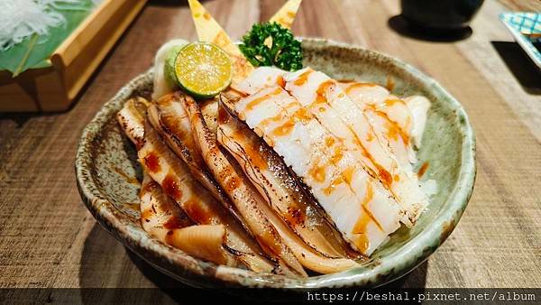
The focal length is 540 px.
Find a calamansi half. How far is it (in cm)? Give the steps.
Position in the image: (203, 69)
Edge pixels: (177, 55), (230, 83)
Span in pixels = sqrt((230 - 177)^2 + (83 - 55)^2) = 60 px
Actual span ≈ 2.8 cm
Depth = focal length * actual span / span in pixels = 540 * 2.8 / 60 = 25.2 cm
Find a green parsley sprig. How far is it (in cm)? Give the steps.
Position in the image: (272, 47)
Edge pixels: (242, 37), (301, 57)
Span in pixels = sqrt((301 - 242)^2 + (57 - 37)^2) = 62 px
Actual span ≈ 3.3 cm
Depth = focal length * actual span / span in pixels = 540 * 3.3 / 62 = 28.7 cm
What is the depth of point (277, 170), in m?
0.210
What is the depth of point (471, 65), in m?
0.379
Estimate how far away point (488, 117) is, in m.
0.320
